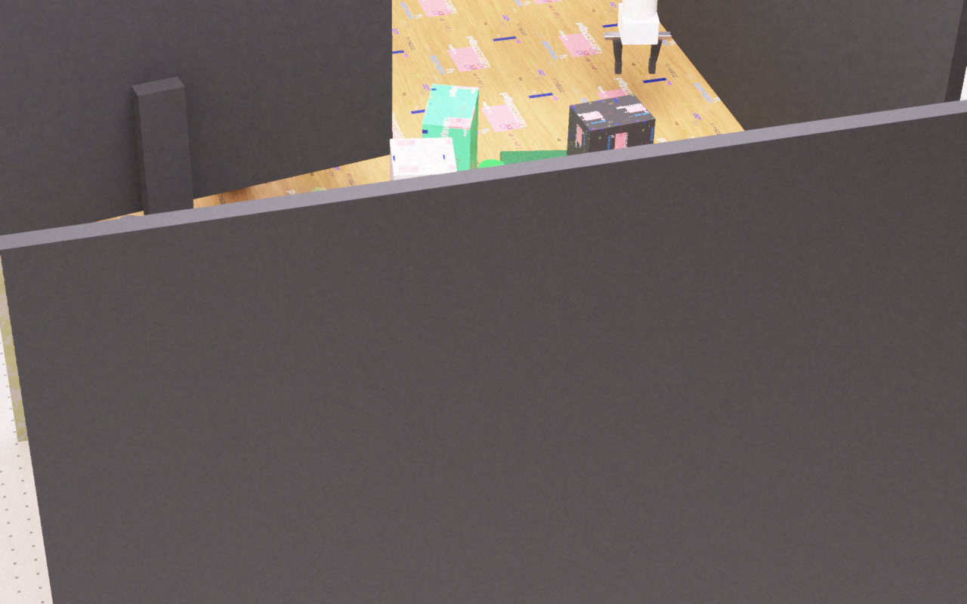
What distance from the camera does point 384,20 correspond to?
2300 millimetres

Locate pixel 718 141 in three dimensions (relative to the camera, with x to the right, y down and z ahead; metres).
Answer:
(0.203, -0.139, 1.669)

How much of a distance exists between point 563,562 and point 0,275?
4.865 feet

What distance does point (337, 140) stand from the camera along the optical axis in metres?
2.367

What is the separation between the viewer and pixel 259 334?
5.356ft

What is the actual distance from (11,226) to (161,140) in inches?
7.93

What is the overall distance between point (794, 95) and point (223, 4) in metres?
0.776

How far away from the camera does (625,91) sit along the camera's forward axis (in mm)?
2773

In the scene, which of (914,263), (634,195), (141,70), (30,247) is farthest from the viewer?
(141,70)

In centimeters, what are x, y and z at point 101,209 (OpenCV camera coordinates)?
(-45.1, -10.9, 227.2)

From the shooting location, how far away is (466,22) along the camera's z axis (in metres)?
2.931

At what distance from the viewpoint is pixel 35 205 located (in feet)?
7.315

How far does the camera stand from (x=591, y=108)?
7.853 ft

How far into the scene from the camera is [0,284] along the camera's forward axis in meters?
3.091

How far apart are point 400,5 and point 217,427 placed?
4.642 feet

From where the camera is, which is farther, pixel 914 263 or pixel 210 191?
pixel 210 191

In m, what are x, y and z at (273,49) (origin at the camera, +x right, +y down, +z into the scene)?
(-0.246, -0.296, 2.254)

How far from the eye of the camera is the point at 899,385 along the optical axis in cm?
190.0

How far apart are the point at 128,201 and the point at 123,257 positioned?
75.1cm

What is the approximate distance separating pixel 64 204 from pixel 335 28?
37.9cm

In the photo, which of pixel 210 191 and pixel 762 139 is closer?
pixel 762 139

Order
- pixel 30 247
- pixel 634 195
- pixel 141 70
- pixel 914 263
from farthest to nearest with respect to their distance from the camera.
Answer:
pixel 141 70 → pixel 914 263 → pixel 634 195 → pixel 30 247

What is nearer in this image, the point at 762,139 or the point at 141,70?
the point at 762,139
